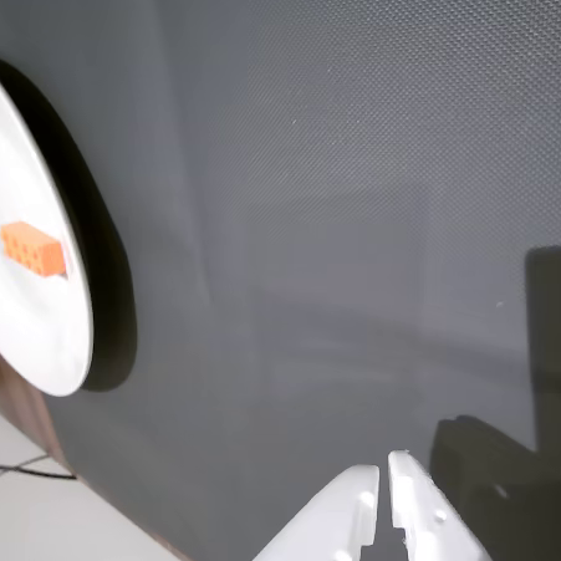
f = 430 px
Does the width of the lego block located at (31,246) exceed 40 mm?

nope

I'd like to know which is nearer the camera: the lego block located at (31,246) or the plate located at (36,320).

lego block

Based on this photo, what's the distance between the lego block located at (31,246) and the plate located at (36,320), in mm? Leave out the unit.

84

